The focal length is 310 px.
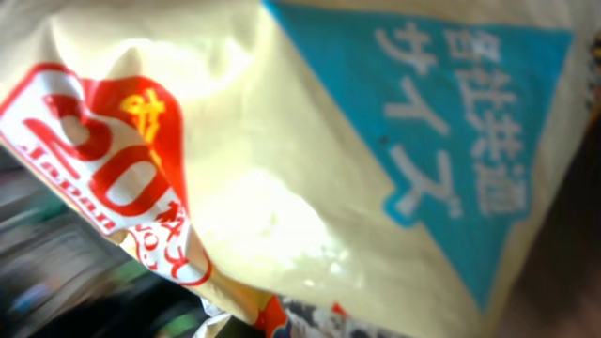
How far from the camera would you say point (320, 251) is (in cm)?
5.9
